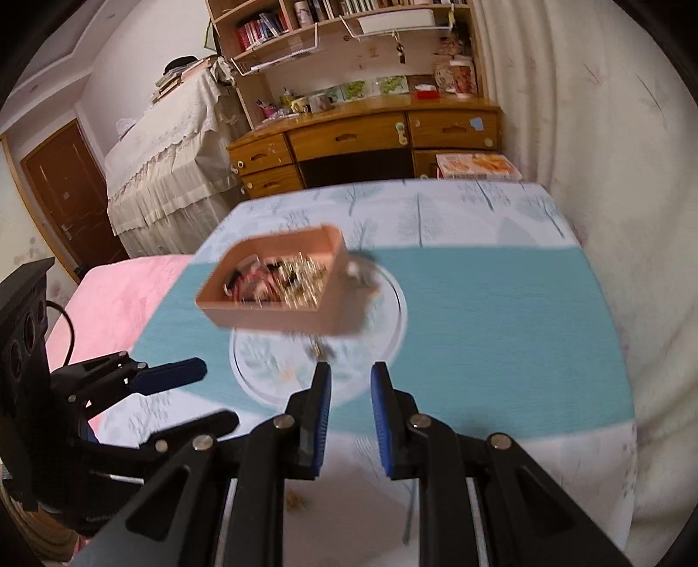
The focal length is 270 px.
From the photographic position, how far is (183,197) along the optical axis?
1.183 meters

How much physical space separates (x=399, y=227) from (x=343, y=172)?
3.158 ft

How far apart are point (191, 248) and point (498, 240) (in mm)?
1695

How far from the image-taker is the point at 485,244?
29.9cm

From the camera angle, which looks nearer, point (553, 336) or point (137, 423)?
point (553, 336)

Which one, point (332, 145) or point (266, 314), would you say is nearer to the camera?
point (266, 314)

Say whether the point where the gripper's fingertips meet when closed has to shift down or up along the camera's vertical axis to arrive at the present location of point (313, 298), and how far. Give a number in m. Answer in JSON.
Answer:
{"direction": "up", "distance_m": 0.038}

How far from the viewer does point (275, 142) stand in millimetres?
968

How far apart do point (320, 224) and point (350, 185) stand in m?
0.133

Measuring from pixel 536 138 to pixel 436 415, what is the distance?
0.835m

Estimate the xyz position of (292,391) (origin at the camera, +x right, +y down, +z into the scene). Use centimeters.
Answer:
(-5.4, 8.5, 23.5)

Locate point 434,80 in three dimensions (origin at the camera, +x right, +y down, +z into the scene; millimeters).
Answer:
(429, -1109, 956)

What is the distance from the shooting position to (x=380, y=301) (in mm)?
280

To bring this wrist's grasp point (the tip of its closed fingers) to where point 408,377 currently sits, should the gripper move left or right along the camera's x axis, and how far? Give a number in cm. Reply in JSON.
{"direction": "right", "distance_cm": 4.9}

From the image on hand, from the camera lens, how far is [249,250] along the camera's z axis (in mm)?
364

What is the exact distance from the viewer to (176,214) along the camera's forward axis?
128.4 centimetres

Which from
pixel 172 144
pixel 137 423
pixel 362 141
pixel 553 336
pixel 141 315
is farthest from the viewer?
pixel 172 144

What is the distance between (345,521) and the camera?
148 millimetres

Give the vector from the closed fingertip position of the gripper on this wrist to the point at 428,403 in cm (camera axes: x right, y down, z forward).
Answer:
(6.3, 4.7, 6.9)

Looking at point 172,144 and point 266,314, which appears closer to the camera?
point 266,314

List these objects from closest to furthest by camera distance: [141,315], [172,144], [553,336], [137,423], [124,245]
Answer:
[553,336] → [137,423] → [141,315] → [172,144] → [124,245]

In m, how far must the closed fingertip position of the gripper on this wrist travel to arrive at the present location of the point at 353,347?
0.123

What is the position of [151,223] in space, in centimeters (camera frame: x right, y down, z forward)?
(-133.5, -51.7, 137.3)

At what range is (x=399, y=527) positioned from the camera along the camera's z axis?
137mm

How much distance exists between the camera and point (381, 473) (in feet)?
0.557

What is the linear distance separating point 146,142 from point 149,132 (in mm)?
73

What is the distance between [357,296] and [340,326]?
4.2 cm
